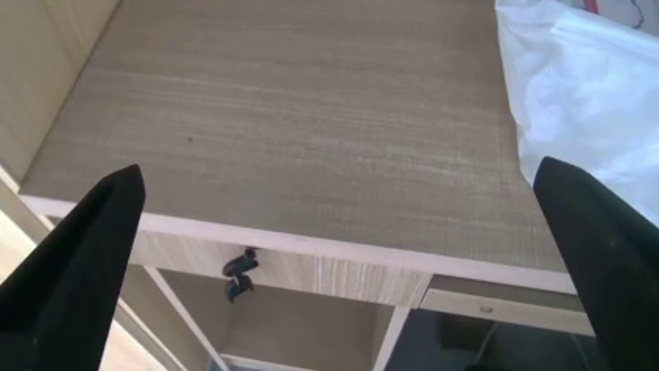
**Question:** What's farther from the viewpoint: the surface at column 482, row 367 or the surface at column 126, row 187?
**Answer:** The surface at column 482, row 367 is the farther one.

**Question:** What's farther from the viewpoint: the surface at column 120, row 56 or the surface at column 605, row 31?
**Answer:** The surface at column 120, row 56 is the farther one.

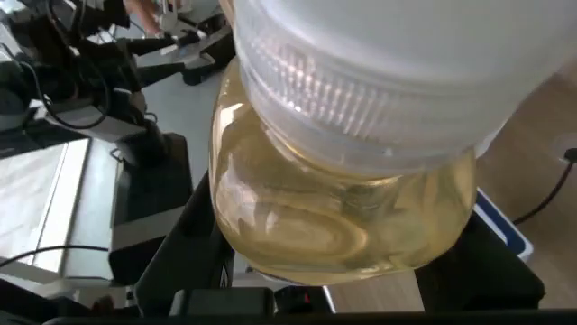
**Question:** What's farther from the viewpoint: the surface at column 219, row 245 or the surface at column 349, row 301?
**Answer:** The surface at column 349, row 301 is the farther one.

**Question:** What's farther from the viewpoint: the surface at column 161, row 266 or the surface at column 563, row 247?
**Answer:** The surface at column 563, row 247 is the farther one.

